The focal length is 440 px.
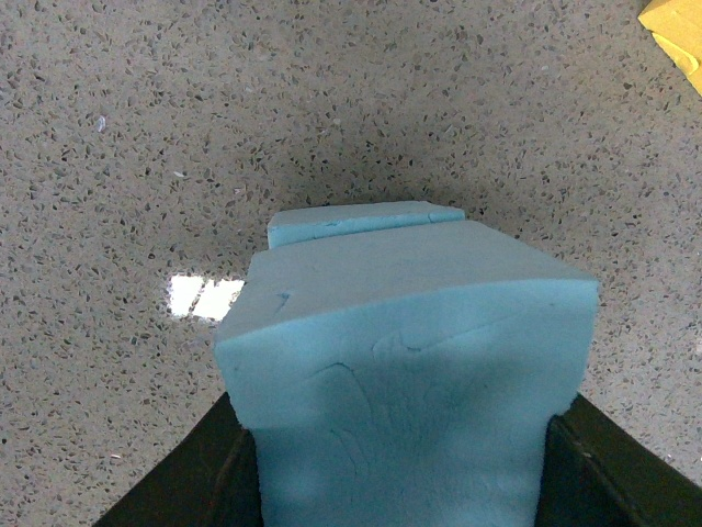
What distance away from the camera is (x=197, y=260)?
17.7cm

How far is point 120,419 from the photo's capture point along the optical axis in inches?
7.27

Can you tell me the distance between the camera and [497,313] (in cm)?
6.8

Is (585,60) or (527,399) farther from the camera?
(585,60)

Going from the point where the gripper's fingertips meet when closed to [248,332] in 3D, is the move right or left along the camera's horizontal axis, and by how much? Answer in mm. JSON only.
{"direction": "left", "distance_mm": 25}

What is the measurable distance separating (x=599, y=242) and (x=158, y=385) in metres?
0.203

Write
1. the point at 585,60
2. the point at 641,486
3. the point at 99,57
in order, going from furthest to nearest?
1. the point at 585,60
2. the point at 99,57
3. the point at 641,486

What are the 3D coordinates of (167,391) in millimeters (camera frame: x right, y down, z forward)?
(-78, 51, 185)

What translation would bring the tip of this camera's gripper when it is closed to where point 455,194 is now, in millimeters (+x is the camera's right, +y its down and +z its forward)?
(34, -50, 82)

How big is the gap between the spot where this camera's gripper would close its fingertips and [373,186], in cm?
9.4

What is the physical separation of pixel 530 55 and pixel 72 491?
0.267 m

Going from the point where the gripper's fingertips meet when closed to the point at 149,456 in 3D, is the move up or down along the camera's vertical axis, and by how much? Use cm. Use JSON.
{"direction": "down", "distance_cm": 6.2}

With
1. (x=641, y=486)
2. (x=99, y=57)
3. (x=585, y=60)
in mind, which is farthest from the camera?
(x=585, y=60)

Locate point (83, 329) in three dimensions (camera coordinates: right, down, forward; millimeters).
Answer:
(-108, 24, 176)

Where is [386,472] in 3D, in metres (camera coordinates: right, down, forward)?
(0.006, 0.033, 0.072)

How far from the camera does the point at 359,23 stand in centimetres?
16.9

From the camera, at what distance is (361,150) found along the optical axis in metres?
0.176

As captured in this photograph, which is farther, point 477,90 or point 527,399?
point 477,90

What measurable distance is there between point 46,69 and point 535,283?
0.600ft

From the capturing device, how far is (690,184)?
196 mm

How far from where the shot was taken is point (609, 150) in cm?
18.9

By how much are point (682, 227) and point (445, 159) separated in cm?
11.8

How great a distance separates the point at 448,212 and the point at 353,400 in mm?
67

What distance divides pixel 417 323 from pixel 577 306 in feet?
0.086

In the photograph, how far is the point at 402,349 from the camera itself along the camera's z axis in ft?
0.220

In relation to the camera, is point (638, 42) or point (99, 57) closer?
point (99, 57)

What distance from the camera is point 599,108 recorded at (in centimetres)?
18.5
